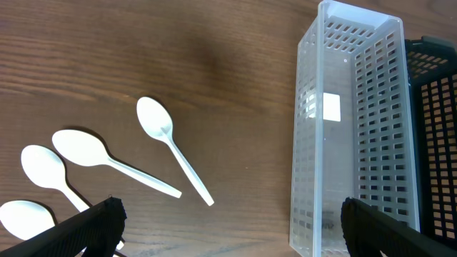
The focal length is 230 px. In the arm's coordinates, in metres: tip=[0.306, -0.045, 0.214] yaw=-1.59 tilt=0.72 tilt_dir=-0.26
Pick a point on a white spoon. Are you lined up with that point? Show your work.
White spoon: pixel (154, 118)
Where the gripper would land if lowered straight down: (193, 192)
Offset right in the picture ≈ -0.058 m
Offset up in the picture ≈ 0.098 m
Picture right, in the arm's axes = (cos(yaw), sin(yaw)) = (cos(-1.59), sin(-1.59)) = (-0.019, -1.000)
Picture up, in the arm's axes = (-sin(yaw), cos(yaw)) = (1.000, -0.019)
Move = offset right × picture right + offset up × picture up = -0.058 × (-0.019, -1.000) + 0.098 × (1.000, -0.019) = (0.099, 0.056) m
New position = tip + move = (0.306, -0.045) + (0.099, 0.056) = (0.405, 0.011) m
Distance to move = √(0.099² + 0.056²) = 0.114 m
Lined up (within 0.02 m)? 0.114 ≥ 0.02, so no
